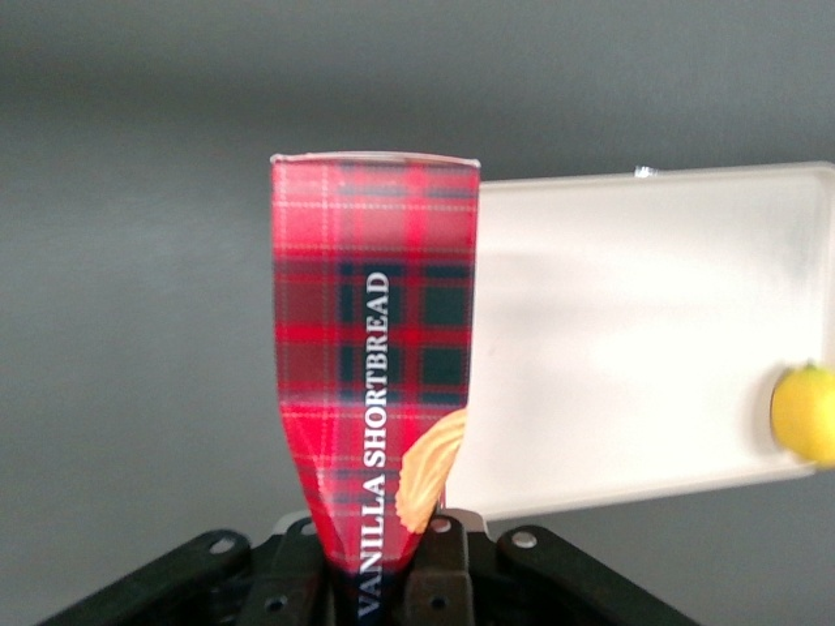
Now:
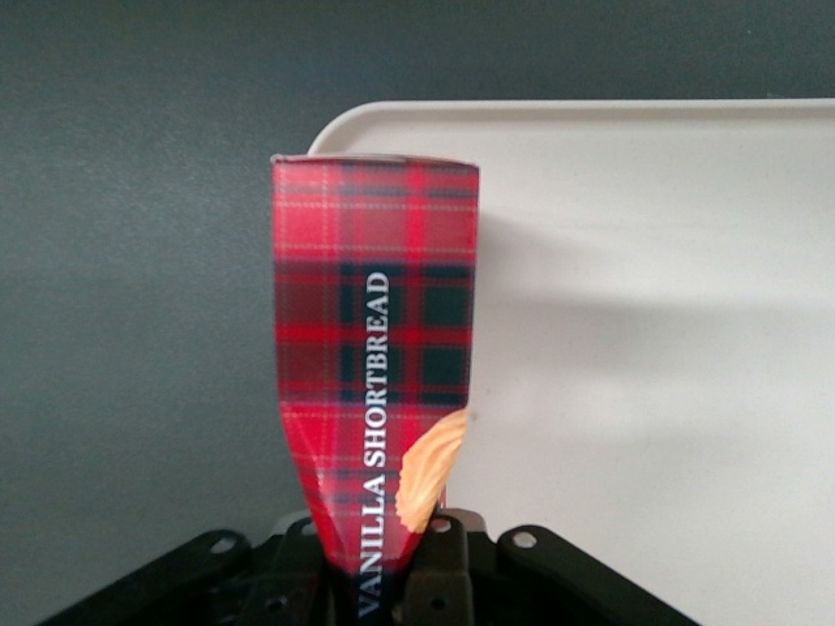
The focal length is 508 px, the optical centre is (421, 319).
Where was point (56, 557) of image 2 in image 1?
[254, 452]
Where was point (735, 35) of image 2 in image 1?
[615, 140]
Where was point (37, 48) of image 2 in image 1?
[243, 164]
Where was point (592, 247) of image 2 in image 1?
[548, 256]
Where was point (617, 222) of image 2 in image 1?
[560, 242]
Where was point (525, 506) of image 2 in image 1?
[519, 403]
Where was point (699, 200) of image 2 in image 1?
[603, 227]
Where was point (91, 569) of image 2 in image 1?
[274, 458]
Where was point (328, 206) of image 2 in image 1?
moved
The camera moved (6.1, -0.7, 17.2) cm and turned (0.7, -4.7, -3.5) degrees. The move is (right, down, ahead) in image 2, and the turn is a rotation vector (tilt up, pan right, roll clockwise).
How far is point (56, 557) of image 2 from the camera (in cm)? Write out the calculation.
Same point in image 1: (254, 452)
Lens distortion: small
Corrected for the turn = (254, 452) rotated by (-0.7, 4.7, 3.5) degrees = (291, 446)
Disparity in x = 291 − 56 = 235 px
Pixels from centre = 291 − 421 = -130 px
Depth = (focal length × move right − pixels from centre × move ahead) ÷ disparity = (508 × 6.1 − (-130) × 17.2) ÷ 235 = (3098.8 − (-2236)) ÷ 235 = 5334.8 ÷ 235 = 22.7 cm
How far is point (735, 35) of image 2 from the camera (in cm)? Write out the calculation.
Same point in image 1: (615, 140)
Lens distortion: small
Corrected for the turn = (615, 140) rotated by (-0.7, 4.7, 3.5) degrees = (674, 154)
Disparity in y = 154 − 35 = 119 px
Pixels from centre = 154 − 319 = -165 px
Depth = (focal length × move down − pixels from centre × move ahead) ÷ disparity = (508 × (-0.7) − (-165) × 17.2) ÷ 119 = (-355.6 − (-2838)) ÷ 119 = 2482.4 ÷ 119 = 20.9 cm
